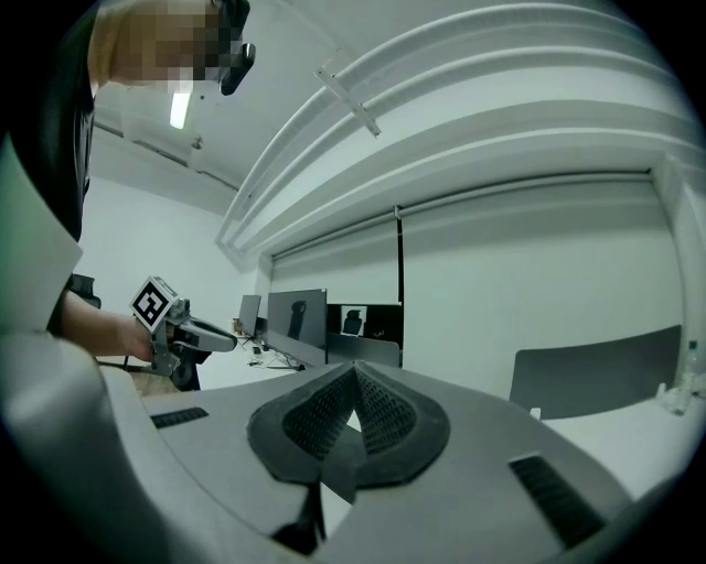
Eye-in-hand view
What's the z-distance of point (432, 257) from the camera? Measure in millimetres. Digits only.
859
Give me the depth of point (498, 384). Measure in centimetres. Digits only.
54
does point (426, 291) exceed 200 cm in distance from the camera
no
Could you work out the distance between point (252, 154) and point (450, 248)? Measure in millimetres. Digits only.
2945
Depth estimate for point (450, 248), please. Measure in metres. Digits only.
0.80
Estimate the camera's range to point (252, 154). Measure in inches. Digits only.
76
